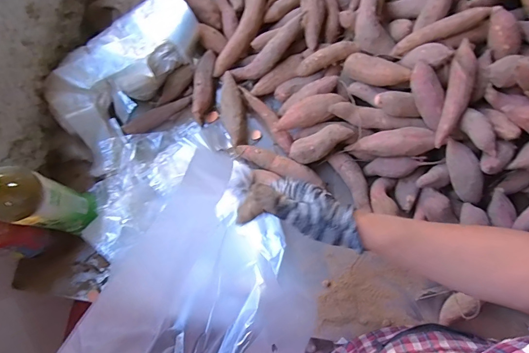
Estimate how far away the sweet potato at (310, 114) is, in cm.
54.4
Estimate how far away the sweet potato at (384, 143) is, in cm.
51.6
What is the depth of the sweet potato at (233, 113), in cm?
58.0
